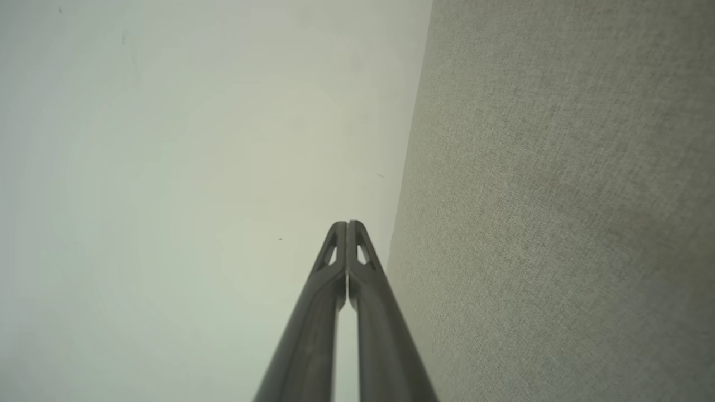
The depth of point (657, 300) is 0.108 m.
